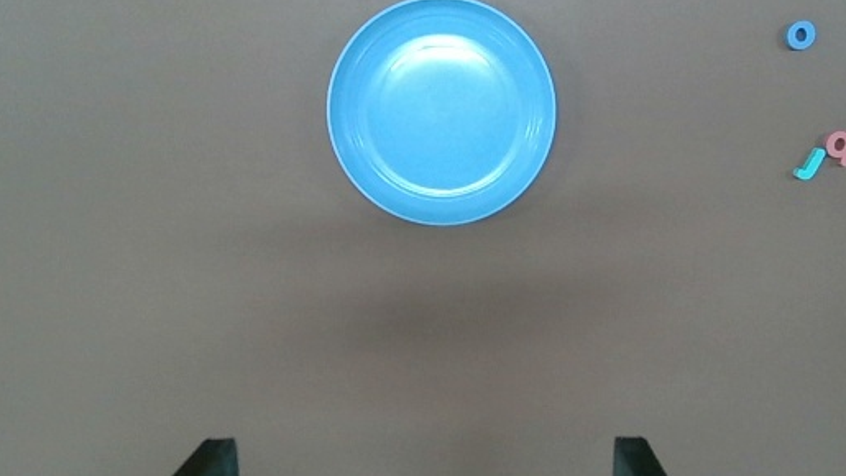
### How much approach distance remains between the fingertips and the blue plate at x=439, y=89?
Around 41.1 centimeters forward.

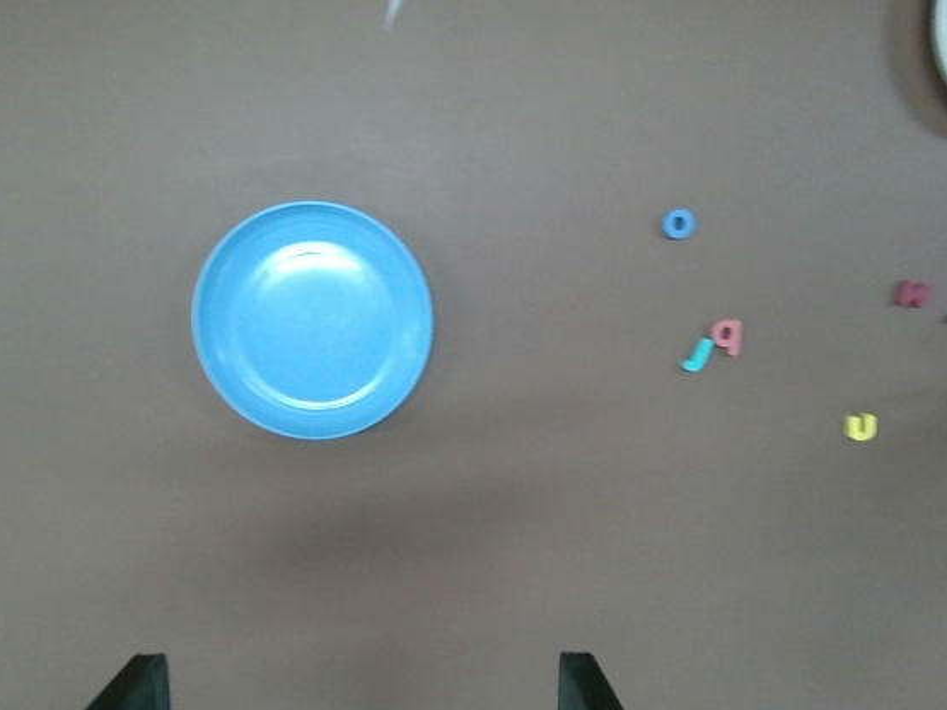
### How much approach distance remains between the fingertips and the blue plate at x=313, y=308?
Around 41.3 centimeters forward.

